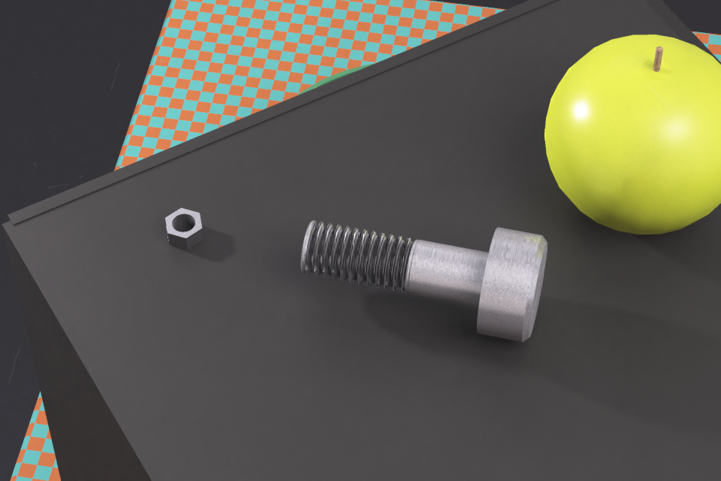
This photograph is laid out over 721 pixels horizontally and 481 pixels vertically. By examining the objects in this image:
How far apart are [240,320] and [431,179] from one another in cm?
9.6

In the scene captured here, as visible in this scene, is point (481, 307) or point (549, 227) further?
point (549, 227)

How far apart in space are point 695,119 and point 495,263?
3.39 inches

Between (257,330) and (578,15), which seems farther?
(578,15)

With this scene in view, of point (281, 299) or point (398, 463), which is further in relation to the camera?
point (281, 299)

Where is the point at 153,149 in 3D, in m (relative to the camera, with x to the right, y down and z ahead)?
(-0.126, -0.056, 1.203)

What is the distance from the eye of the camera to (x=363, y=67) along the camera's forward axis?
3.831 feet

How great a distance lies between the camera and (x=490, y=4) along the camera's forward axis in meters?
2.138

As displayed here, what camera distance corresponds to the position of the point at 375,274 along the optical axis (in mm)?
694

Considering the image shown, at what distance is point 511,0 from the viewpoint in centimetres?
214.2

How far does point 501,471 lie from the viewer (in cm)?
66.5

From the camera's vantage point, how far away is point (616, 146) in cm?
68.4

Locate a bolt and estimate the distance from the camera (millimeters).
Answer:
(440, 271), 686 millimeters

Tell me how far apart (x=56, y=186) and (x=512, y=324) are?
135.1cm

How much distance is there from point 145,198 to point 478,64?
0.479 feet

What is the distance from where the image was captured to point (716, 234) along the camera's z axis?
730 mm

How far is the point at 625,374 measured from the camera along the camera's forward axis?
2.265 feet

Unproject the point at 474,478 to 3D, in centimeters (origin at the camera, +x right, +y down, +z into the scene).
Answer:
(3.8, 8.0, 66.4)
